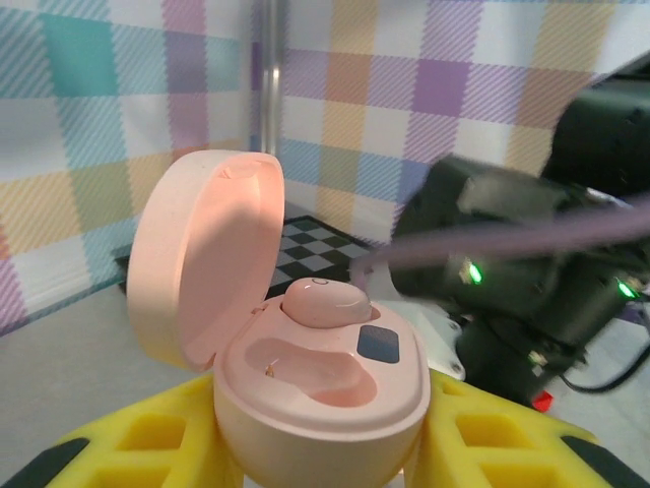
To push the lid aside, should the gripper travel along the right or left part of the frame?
Left.
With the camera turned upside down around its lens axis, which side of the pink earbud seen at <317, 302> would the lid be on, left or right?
Right.
